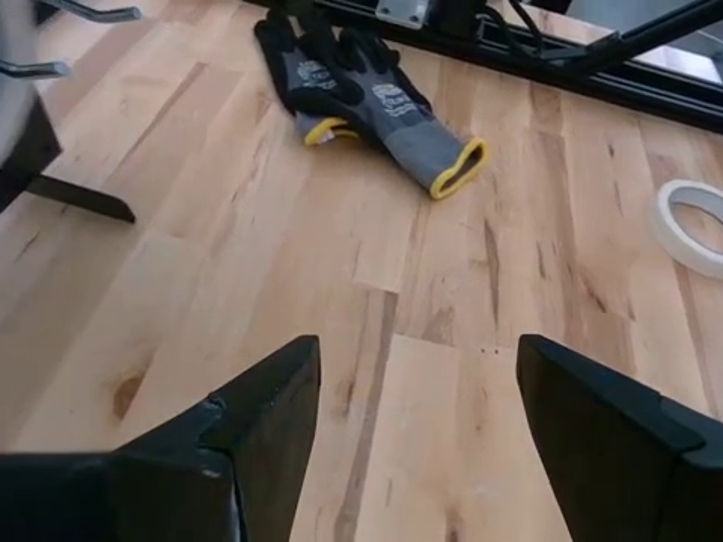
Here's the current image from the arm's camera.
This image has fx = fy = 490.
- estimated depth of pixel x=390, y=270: 342 millimeters.
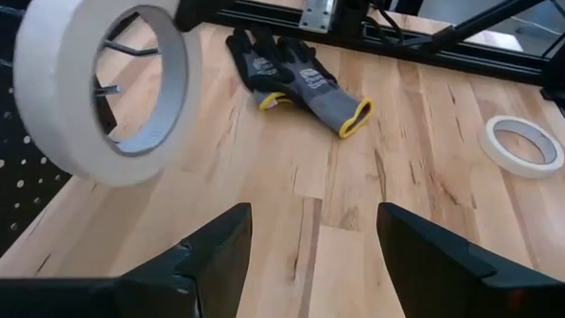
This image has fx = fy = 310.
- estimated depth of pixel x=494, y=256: 65 millimeters.
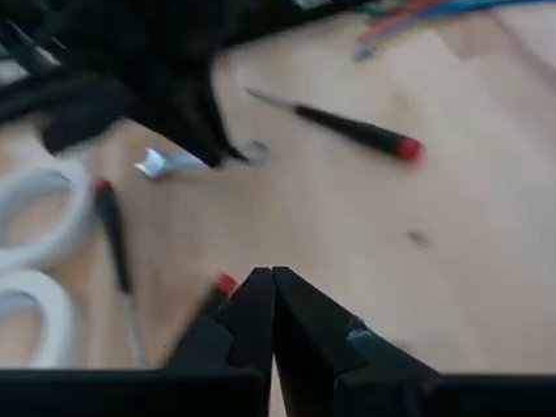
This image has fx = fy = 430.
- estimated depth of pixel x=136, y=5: 221 millimeters.
